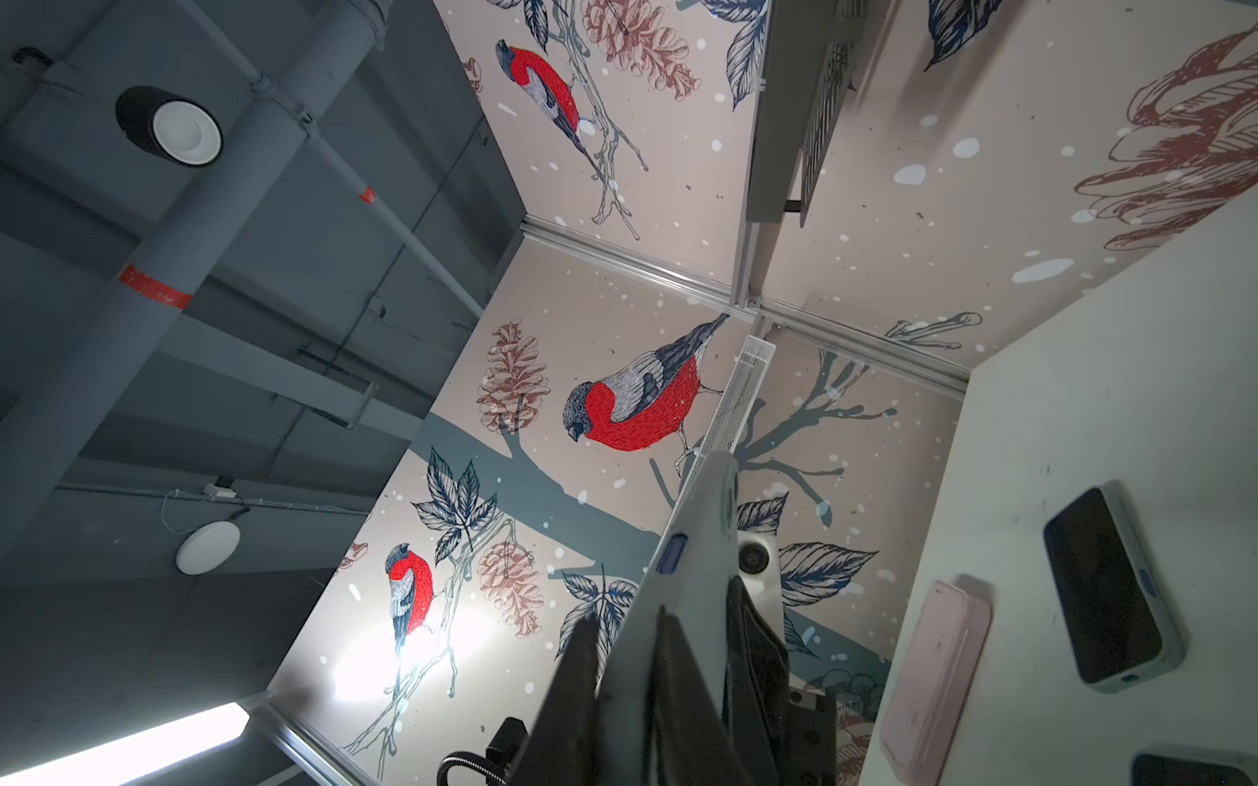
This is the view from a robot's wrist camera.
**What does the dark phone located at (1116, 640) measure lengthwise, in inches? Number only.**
5.3

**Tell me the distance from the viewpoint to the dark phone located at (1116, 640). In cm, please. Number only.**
32.4

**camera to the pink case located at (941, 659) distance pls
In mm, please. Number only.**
485

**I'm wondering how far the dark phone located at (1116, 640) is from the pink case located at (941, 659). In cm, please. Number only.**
19.3

